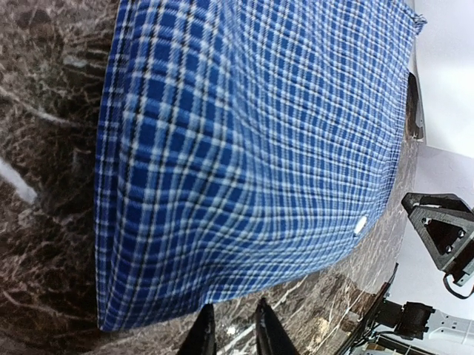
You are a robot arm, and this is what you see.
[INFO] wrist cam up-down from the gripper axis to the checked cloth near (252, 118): up 2.8 in
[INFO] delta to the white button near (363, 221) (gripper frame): right 3.2 in, up 0.1 in, forward 2.3 in
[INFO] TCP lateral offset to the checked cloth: right 0.2 in
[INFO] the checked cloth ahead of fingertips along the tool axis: 0.7 in
